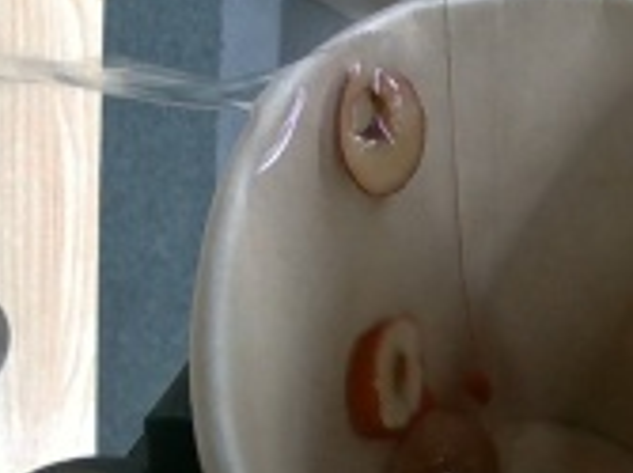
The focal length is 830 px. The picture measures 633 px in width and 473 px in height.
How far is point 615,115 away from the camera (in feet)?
0.340

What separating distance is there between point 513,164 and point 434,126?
0.016 meters

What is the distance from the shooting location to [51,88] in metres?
0.456

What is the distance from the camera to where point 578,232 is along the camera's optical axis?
0.390ft

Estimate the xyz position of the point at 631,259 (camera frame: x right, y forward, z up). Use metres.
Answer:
(0.047, 0.117, -0.003)

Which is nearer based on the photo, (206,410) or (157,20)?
(206,410)

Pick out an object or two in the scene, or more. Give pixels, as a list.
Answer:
- cup (581, 376)

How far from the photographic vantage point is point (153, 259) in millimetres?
1492

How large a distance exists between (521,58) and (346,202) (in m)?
0.028

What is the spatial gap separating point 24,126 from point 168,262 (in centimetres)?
109.2

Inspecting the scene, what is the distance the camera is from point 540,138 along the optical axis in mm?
109

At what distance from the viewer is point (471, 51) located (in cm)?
9.8

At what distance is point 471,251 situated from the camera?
12.1 cm

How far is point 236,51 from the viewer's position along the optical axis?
1672 mm

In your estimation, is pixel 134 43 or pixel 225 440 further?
pixel 134 43

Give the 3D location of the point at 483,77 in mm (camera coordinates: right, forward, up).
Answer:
(21, 101, 20)
